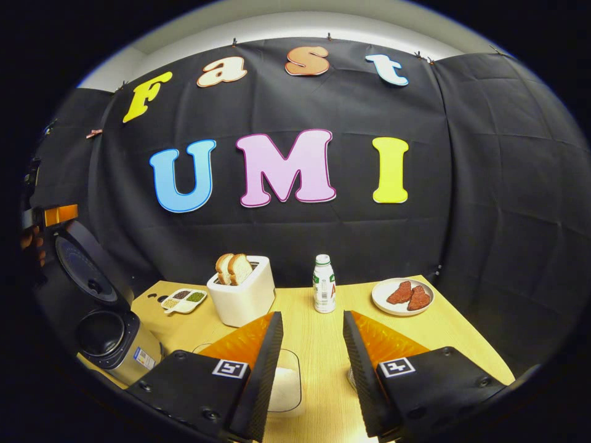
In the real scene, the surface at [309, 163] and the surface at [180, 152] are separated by 55.1 cm, point to point.
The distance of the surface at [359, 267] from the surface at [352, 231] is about 18.5 cm.
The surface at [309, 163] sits 71.6 cm from the camera.
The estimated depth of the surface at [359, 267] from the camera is 79.6 cm.
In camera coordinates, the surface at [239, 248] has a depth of 76.9 cm.
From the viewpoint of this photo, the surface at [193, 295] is 62.1 cm away.
